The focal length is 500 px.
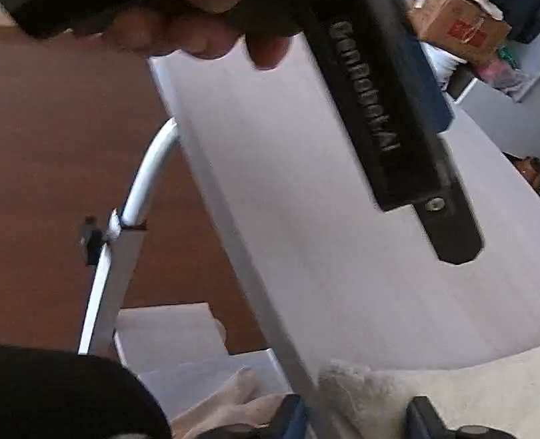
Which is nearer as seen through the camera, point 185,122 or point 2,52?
point 185,122

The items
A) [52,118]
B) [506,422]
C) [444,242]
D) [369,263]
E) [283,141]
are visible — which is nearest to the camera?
[444,242]

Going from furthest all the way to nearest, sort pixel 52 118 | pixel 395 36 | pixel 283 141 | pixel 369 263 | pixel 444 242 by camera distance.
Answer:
1. pixel 52 118
2. pixel 283 141
3. pixel 369 263
4. pixel 444 242
5. pixel 395 36

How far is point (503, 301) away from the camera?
0.813 feet

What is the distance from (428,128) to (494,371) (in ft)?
0.411

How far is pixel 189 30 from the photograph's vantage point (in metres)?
0.170

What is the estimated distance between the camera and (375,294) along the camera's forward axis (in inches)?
7.89

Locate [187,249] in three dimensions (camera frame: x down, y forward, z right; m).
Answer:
(0.067, 1.143, -0.193)

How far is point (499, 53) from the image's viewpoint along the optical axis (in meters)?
2.071

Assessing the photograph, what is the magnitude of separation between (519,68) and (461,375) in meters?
2.423

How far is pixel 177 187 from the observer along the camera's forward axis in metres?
1.292

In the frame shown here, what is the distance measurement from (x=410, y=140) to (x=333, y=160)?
140mm

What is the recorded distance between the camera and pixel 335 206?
23.7 cm

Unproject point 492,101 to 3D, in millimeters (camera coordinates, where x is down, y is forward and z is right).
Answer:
(-607, 2197, 1050)

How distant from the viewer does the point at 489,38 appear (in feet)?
6.334

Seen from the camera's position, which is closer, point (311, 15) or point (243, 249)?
point (311, 15)

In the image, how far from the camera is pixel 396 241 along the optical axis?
0.239 m

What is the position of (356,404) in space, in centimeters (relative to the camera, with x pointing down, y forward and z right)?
(5.7, 14.3, 2.6)

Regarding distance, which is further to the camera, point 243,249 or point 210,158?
point 210,158

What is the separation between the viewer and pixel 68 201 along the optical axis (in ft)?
3.661

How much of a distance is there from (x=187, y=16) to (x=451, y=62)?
6.805 ft

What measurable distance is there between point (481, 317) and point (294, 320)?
0.112 m

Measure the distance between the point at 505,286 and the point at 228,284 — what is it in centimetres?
87.3
